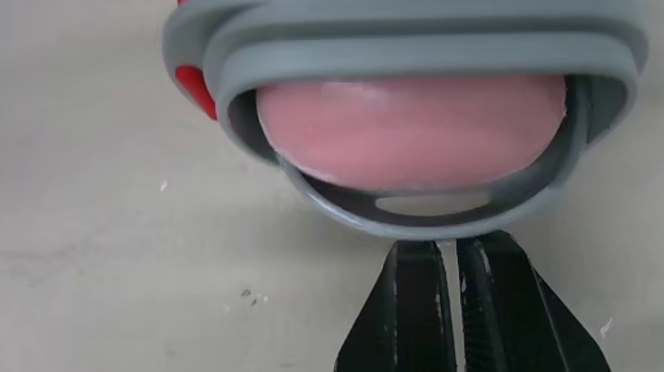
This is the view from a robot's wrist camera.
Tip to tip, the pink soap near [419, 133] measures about 40 millimeters.
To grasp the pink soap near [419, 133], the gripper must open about 14 millimeters.
